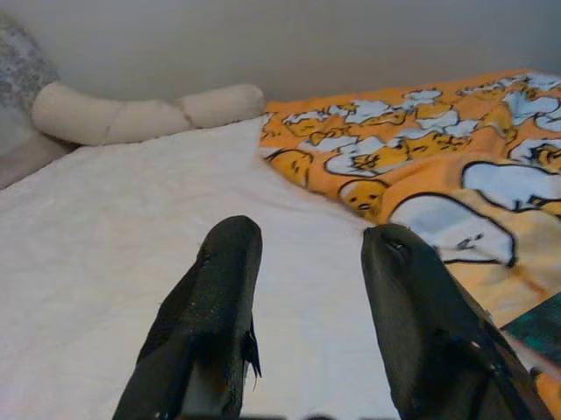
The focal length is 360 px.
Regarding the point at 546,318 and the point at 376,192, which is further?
the point at 376,192

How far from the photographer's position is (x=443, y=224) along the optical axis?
39.9 centimetres

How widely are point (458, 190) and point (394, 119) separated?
50.6 cm

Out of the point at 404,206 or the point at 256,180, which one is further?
the point at 256,180

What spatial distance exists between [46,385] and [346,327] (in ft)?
0.999

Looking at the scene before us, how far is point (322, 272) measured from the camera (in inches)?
17.41

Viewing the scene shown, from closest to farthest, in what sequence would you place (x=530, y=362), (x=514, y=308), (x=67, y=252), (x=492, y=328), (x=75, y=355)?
1. (x=492, y=328)
2. (x=530, y=362)
3. (x=514, y=308)
4. (x=75, y=355)
5. (x=67, y=252)

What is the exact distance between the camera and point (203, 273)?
7.2 centimetres

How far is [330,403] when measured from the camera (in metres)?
0.295

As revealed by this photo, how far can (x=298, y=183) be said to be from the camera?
669 mm

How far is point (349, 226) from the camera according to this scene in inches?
20.55

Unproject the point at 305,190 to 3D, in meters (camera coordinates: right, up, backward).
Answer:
(0.044, 0.039, -0.653)

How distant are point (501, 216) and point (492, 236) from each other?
2.7 centimetres

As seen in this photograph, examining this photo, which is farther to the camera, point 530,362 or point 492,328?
point 530,362

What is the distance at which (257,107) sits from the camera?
1176 millimetres

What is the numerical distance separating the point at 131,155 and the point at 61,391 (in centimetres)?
78.4

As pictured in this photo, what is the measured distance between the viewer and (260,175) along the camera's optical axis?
747 mm

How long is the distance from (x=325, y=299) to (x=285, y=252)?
4.37 inches

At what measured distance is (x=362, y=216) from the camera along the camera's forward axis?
53.1 cm

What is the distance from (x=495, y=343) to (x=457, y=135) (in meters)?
0.758

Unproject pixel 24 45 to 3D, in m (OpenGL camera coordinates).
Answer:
(-0.860, 0.560, -1.205)

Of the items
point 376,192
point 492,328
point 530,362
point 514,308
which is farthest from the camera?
point 376,192

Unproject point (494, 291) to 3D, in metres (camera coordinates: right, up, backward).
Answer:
(0.195, -0.073, -0.325)
